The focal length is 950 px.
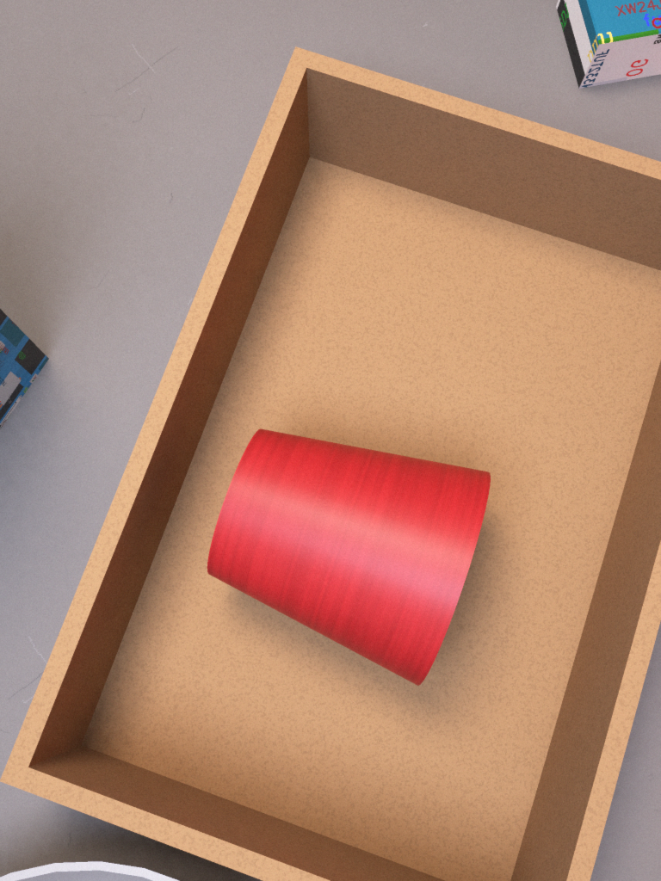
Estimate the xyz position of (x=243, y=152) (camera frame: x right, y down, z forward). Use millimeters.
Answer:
(-42, -139, 456)

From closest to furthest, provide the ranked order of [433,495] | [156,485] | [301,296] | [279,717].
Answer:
[433,495], [156,485], [279,717], [301,296]

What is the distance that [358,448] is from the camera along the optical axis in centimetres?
36.5

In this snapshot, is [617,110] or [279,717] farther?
[617,110]

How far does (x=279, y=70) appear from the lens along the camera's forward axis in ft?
1.527

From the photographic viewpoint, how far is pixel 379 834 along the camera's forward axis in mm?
389

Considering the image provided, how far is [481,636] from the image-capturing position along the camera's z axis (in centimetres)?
40.6

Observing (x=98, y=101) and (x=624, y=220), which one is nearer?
(x=624, y=220)

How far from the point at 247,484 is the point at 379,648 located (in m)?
0.076

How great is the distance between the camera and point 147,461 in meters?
0.348

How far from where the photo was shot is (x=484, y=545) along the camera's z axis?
1.358ft

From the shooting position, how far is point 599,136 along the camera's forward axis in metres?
0.459

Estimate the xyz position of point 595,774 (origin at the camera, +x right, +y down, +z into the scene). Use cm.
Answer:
(9.1, 11.5, 32.6)

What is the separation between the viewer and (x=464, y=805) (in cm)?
39.1

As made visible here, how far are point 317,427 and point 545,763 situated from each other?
0.566 feet

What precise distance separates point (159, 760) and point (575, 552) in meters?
0.198

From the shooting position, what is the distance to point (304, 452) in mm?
354

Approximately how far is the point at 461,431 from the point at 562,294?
81 mm

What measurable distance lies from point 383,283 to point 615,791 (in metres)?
0.243

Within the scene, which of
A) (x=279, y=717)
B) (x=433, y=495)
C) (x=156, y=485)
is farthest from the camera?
(x=279, y=717)

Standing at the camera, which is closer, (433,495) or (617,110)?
(433,495)

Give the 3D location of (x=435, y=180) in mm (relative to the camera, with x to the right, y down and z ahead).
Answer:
(48, -119, 433)

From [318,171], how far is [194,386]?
0.139m
